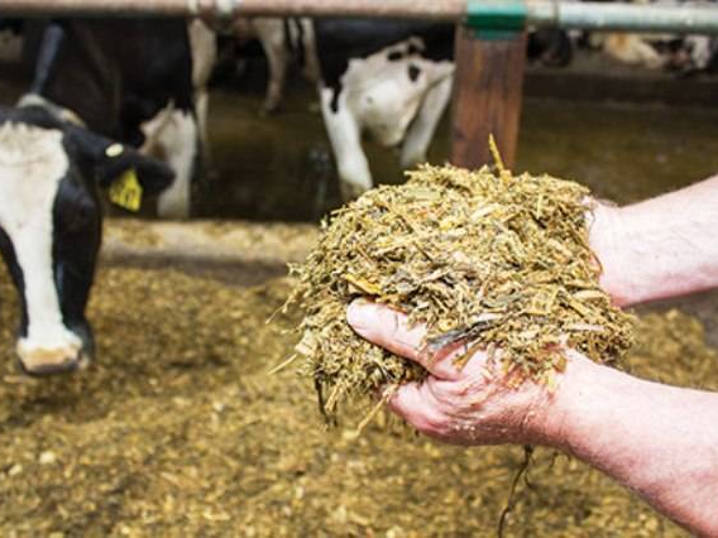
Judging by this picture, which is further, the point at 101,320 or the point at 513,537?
the point at 101,320

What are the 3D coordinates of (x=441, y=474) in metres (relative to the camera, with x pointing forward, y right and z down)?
(2.50, 0.24, 0.59)

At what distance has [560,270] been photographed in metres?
1.42

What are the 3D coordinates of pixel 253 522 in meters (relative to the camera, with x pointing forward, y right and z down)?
(2.31, -0.28, 0.67)

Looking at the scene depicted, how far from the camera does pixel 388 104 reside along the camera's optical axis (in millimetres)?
4139

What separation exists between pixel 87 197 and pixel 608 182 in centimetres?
328

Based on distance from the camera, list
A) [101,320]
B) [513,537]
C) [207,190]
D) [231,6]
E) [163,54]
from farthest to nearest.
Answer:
1. [207,190]
2. [163,54]
3. [101,320]
4. [231,6]
5. [513,537]

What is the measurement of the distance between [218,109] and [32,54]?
2.47 meters

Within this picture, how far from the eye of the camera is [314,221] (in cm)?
466

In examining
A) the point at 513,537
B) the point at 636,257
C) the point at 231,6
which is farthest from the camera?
the point at 231,6

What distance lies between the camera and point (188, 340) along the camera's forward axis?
314 cm

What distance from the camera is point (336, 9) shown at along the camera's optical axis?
2681 millimetres

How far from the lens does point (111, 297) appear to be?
336cm

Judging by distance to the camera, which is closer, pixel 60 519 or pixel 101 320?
pixel 60 519

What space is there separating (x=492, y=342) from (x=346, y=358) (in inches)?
9.2

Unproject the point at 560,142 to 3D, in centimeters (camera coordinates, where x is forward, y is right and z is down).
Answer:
(573, 131, -83)

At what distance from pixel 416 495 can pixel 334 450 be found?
0.95 ft

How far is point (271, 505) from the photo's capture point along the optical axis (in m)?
2.37

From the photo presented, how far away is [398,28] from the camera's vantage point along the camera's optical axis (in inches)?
157

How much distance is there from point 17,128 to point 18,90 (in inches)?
165

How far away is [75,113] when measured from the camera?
3.38 m

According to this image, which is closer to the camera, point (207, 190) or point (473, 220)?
point (473, 220)

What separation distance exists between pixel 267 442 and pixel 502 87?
1.30 meters
